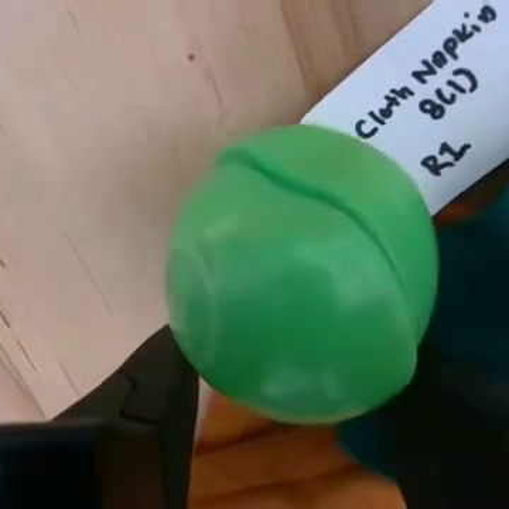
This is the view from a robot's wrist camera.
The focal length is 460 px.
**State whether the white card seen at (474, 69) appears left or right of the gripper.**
Right, judging by the image.

